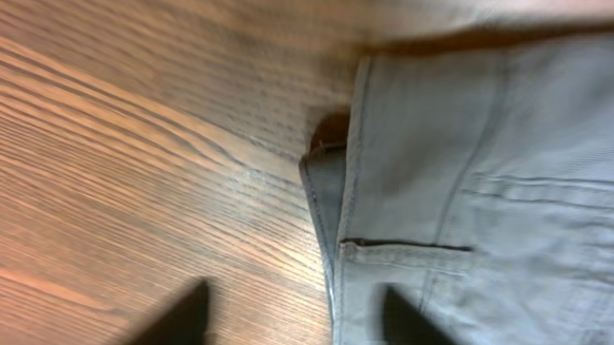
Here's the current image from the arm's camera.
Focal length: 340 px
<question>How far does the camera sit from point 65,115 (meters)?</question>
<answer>about 0.155 m</answer>
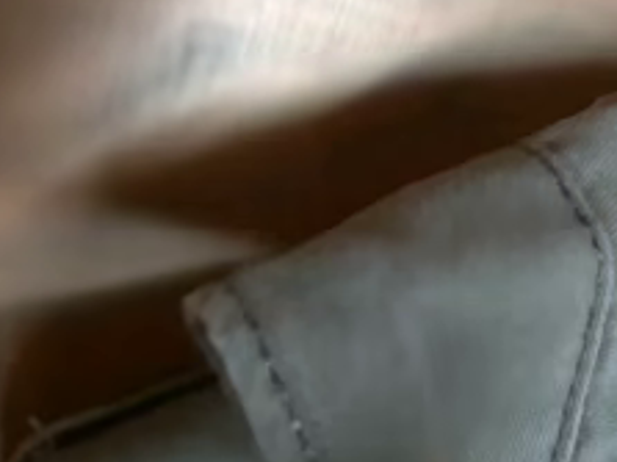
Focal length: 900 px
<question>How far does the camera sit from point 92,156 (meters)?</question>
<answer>about 0.115 m</answer>
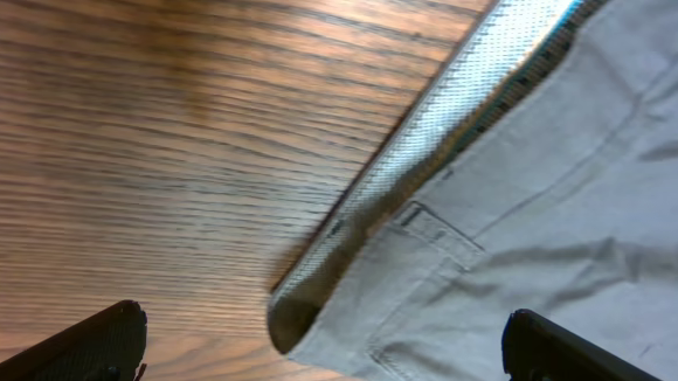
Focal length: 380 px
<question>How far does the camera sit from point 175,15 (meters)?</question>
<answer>about 0.106 m</answer>
